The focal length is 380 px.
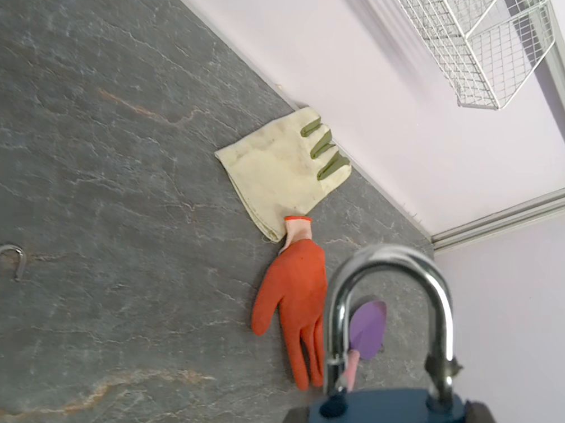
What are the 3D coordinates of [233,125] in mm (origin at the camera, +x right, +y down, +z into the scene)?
(-58, -108, 538)

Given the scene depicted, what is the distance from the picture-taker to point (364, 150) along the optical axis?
2.417 ft

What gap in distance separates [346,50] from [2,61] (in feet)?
1.318

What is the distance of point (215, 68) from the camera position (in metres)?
0.551

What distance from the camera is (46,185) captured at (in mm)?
370

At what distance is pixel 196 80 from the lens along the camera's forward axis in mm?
520

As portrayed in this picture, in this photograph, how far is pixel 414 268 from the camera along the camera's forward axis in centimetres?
8.1

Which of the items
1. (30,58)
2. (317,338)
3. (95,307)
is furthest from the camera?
(317,338)

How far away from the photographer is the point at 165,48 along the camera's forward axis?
504 millimetres

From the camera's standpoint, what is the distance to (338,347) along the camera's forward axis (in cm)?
9.1

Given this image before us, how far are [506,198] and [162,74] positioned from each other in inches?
27.86

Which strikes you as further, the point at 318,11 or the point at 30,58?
the point at 318,11

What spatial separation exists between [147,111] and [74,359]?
23.9cm

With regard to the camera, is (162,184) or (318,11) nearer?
(162,184)

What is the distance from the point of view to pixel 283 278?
47.9 cm

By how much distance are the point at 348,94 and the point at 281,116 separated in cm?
12.7

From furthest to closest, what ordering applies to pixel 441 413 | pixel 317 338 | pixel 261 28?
1. pixel 261 28
2. pixel 317 338
3. pixel 441 413

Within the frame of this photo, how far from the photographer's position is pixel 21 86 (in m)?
0.385

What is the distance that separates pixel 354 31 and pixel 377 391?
1.848 ft

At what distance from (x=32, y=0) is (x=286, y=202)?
0.314m

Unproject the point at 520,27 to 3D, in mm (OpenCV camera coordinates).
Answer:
(332, -245, 469)

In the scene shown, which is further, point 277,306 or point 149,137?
point 277,306

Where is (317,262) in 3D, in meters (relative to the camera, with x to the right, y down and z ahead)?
(0.052, 0.065, 0.520)
